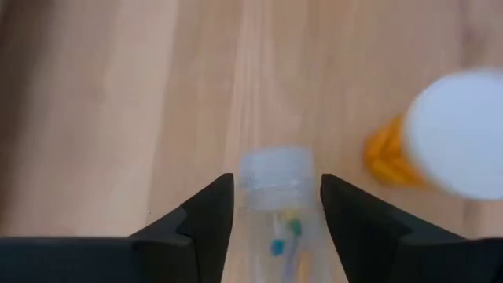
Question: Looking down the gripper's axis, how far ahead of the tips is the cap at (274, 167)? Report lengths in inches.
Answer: 1.7 in.

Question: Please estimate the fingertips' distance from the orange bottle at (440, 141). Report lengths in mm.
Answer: 61 mm.

